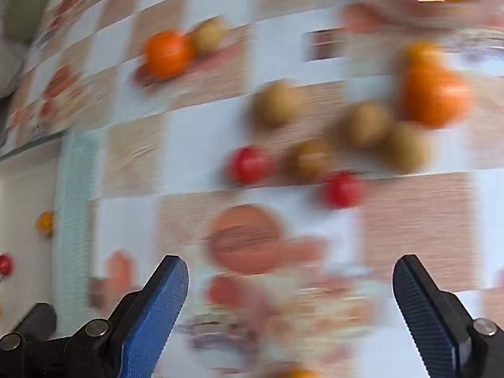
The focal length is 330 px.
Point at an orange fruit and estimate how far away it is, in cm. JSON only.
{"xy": [168, 50], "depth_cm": 21.3}
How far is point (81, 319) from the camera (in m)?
0.199
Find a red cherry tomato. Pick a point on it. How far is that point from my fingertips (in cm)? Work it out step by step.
Where the fingertips would meet: pixel (292, 266), depth ≈ 12.9 cm
Red cherry tomato: pixel (343, 187), depth ≈ 16.5 cm
Ahead = object depth − fingertip depth = 16.5 − 12.9 = 3.6 cm
Right of the fingertips ≈ 2.6 cm
Down from the fingertips ≈ -3.0 cm
Straight-line distance = √(ahead² + right² + down²) = √(3.6² + 2.6² + (-3.0)²) = 5.4 cm
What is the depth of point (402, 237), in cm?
16.5
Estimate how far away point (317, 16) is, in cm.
21.5
